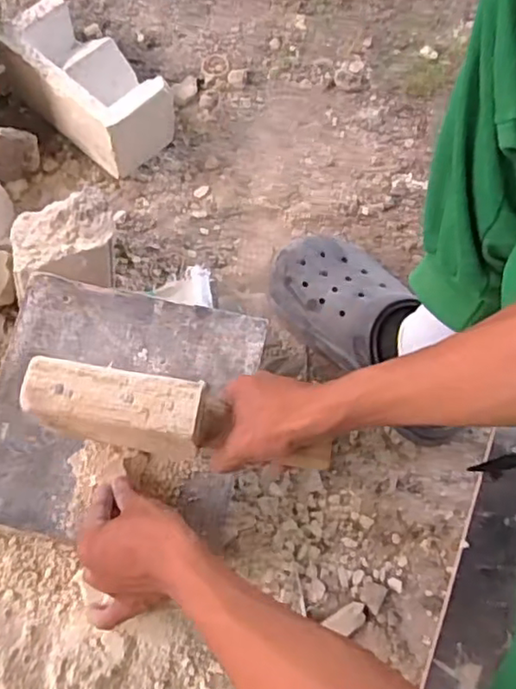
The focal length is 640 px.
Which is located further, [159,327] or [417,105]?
[417,105]

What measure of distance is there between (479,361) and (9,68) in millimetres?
669

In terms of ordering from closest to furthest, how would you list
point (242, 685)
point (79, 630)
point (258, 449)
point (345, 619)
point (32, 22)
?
point (242, 685), point (258, 449), point (79, 630), point (345, 619), point (32, 22)

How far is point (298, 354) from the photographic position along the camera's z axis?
0.714 metres

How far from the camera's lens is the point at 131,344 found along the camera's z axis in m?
0.633

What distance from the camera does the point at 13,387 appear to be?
607mm

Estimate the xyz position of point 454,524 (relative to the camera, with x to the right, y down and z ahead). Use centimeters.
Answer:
(20.0, 18.3, 65.4)

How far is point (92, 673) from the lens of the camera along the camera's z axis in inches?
21.50

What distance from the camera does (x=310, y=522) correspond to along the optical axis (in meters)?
0.658

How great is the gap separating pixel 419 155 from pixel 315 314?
0.286 meters

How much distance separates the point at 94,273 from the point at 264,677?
446 mm

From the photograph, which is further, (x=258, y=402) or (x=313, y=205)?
(x=313, y=205)

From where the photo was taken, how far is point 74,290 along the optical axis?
637mm

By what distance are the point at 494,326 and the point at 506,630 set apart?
0.267 metres

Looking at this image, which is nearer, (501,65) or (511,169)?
(501,65)

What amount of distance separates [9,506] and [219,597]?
274 millimetres

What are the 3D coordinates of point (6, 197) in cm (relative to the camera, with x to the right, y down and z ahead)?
(-29.0, -16.9, 73.4)

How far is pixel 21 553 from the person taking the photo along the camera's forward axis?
58.3cm

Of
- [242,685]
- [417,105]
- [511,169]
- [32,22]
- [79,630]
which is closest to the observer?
[242,685]

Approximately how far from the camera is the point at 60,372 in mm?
510

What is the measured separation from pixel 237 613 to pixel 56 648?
249 millimetres

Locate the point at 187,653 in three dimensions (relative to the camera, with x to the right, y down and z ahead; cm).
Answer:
(-6.3, 27.4, 57.0)

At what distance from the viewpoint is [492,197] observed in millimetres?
445
